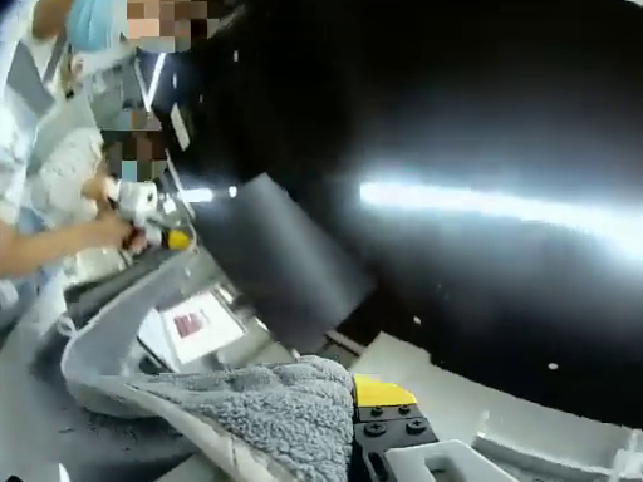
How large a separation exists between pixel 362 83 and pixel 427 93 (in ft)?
1.740

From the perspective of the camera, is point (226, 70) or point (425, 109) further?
point (226, 70)

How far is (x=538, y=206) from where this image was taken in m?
1.204

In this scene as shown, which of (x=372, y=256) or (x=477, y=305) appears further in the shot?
(x=372, y=256)

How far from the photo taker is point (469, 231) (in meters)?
1.803

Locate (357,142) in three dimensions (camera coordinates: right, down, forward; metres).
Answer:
(0.291, -0.828, 2.104)

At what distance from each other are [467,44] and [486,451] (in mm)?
3077

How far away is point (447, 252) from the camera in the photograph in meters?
2.042

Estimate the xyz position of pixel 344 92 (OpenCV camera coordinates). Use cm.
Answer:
(17.2, -120.3, 189.6)

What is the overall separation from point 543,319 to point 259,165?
3.552m

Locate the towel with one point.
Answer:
(259, 424)

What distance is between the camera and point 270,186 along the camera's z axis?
3.319 feet

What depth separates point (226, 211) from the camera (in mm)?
919

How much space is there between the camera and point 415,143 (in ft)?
5.735

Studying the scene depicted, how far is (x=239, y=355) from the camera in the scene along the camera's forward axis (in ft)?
13.739

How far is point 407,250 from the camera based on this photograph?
2.364 m

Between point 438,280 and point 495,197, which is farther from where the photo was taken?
point 438,280

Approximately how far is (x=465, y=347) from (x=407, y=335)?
780 millimetres
